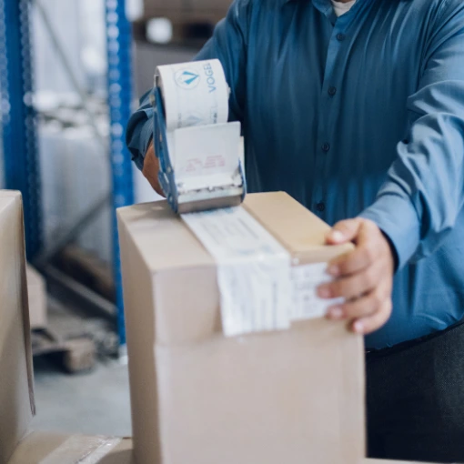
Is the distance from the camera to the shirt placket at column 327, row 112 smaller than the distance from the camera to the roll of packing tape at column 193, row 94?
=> no
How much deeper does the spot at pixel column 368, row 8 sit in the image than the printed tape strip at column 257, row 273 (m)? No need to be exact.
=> 0.4 m
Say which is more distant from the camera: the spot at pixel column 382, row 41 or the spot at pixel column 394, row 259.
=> the spot at pixel column 382, row 41
